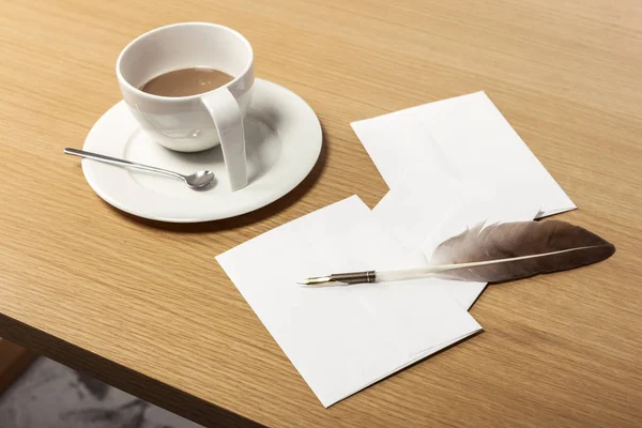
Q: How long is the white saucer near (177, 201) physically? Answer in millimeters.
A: 160 millimeters
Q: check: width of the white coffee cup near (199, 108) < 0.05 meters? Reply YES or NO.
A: NO
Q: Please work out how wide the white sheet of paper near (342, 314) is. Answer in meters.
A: 0.103 meters
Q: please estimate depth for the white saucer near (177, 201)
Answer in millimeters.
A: 623 millimeters
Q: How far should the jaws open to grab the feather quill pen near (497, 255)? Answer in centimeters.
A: 3.5 centimeters
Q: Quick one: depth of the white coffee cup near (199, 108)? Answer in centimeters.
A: 61.2 centimeters
